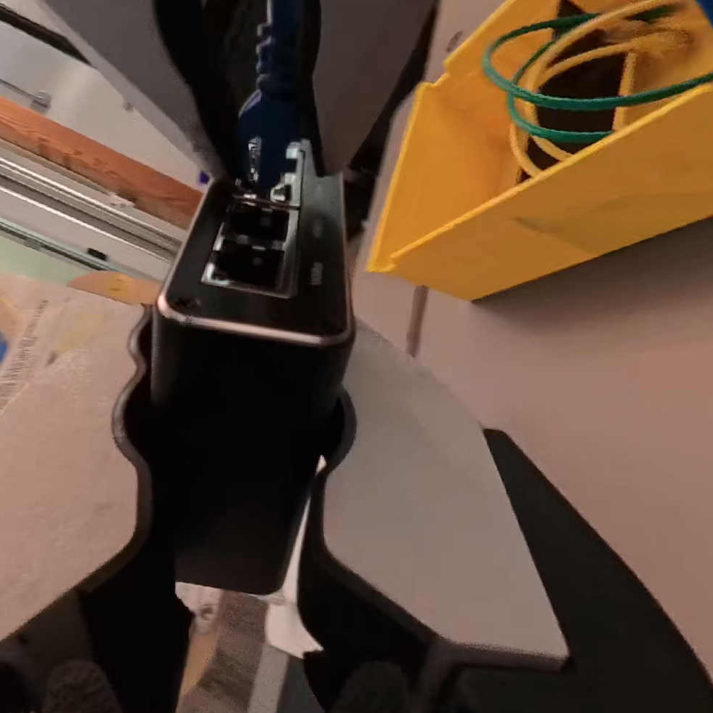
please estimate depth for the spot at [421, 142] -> 579mm
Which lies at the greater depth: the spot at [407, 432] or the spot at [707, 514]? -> the spot at [707, 514]
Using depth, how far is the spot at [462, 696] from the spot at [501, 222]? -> 389mm
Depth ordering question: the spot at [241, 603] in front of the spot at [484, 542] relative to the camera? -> no
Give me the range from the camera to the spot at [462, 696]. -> 64mm
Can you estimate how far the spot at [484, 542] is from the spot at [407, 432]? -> 22mm
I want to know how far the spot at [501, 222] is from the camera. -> 423mm
